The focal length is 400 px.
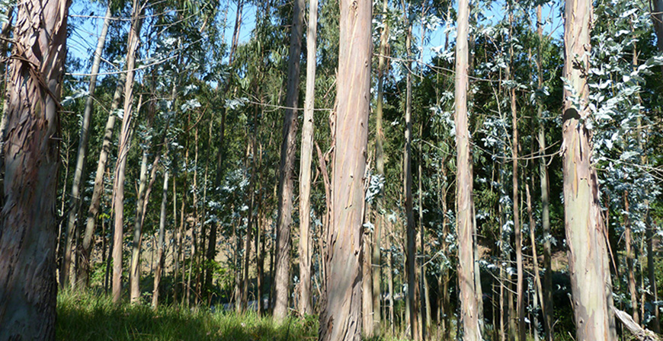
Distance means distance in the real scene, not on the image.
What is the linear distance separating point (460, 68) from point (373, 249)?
170 inches

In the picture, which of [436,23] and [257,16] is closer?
[436,23]

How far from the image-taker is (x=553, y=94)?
9711 mm

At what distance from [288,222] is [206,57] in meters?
3.46

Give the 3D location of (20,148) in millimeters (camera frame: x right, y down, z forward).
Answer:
(-2266, -164, 2930)

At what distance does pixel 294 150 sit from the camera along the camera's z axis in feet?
22.2

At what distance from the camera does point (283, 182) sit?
6.76 m

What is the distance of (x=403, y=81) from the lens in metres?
11.6

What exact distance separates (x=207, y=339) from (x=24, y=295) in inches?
59.0

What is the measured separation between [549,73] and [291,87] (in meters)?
6.78

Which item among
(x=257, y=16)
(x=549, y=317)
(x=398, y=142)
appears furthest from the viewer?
(x=398, y=142)

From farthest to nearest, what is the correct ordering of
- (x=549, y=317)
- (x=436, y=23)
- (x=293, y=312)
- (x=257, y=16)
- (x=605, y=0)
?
(x=257, y=16)
(x=549, y=317)
(x=436, y=23)
(x=293, y=312)
(x=605, y=0)

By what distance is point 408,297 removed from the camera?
30.9 ft

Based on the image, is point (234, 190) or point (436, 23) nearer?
point (436, 23)

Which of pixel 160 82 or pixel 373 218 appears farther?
pixel 373 218

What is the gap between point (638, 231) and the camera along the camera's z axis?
328 inches

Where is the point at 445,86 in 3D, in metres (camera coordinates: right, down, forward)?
(3.00, -2.22, 10.57)

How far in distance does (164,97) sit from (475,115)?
762 centimetres

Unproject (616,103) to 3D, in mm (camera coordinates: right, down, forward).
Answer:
(2399, -567, 3375)

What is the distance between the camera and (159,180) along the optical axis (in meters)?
17.0

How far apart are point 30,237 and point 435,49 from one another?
5.32 meters

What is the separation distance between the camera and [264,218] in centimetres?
1306

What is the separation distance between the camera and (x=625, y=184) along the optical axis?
25.3 ft
